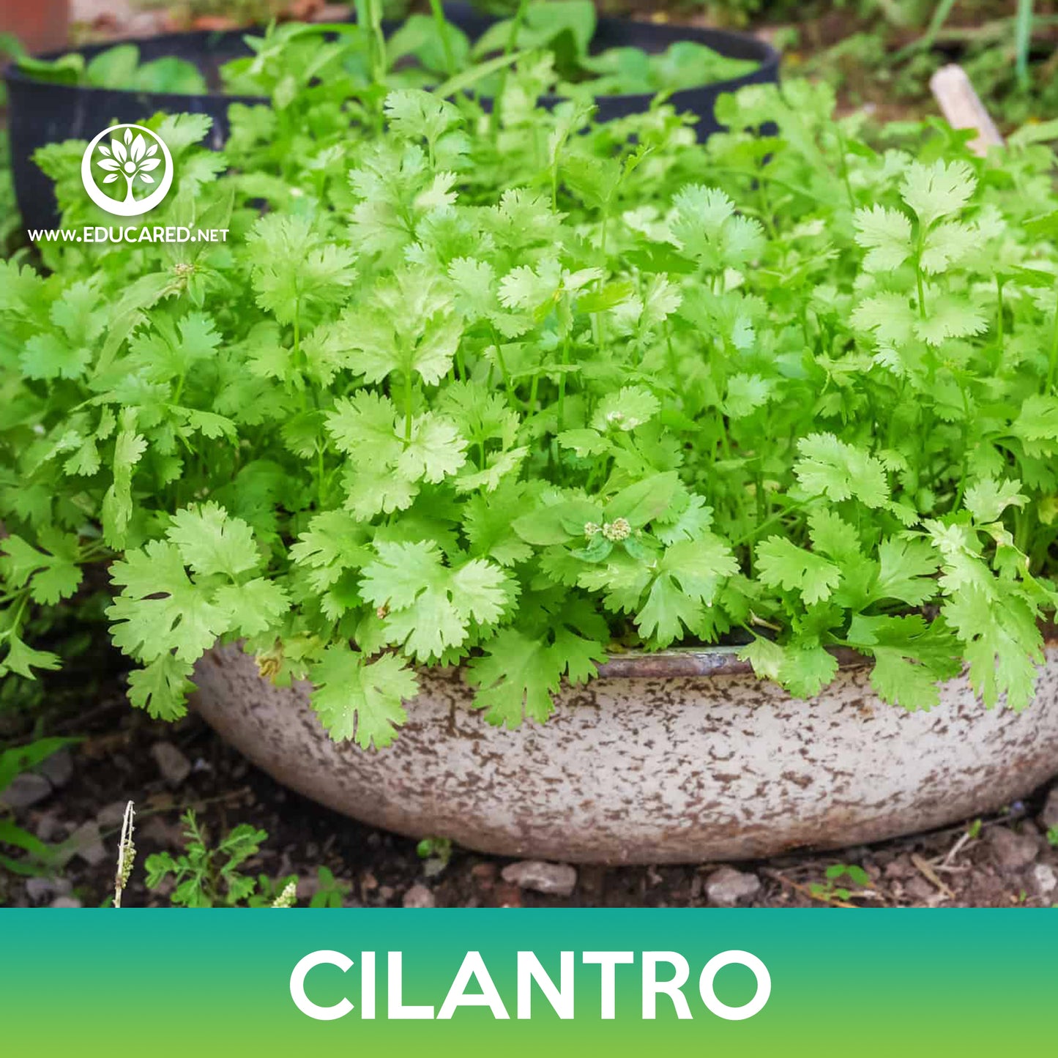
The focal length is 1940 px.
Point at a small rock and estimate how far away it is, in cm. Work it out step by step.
Pixel: (542, 877)
Opposite edges: (504, 870), (575, 881)
Span in pixels = sqrt((575 - 504)**2 + (881 - 870)**2) = 72 px
Actual span ~ 3.3 cm
Depth = focal length * actual span / span in pixels = 1940 * 3.3 / 72 = 88.9 cm
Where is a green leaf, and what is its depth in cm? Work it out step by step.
Pixel: (432, 597)
Opposite edges: (360, 585), (503, 608)
Span in pixels = sqrt((503 - 360)**2 + (608 - 585)**2) = 145 px
Actual span ~ 5.2 cm
Depth = focal length * actual span / span in pixels = 1940 * 5.2 / 145 = 69.6 cm
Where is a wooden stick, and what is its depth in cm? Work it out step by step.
Pixel: (964, 107)
Opposite edges: (939, 70), (991, 146)
Span in pixels = sqrt((991 - 939)**2 + (146 - 70)**2) = 92 px
Actual span ~ 5.8 cm
Depth = focal length * actual span / span in pixels = 1940 * 5.8 / 92 = 122.3 cm
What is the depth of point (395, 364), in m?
0.710
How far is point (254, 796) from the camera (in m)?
0.951
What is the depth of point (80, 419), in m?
0.784
